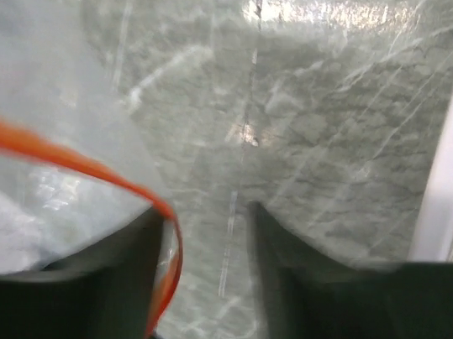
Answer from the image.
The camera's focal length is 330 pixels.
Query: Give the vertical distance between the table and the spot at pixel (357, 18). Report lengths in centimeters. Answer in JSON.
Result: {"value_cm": 0.0}
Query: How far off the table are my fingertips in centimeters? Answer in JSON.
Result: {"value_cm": 8.6}
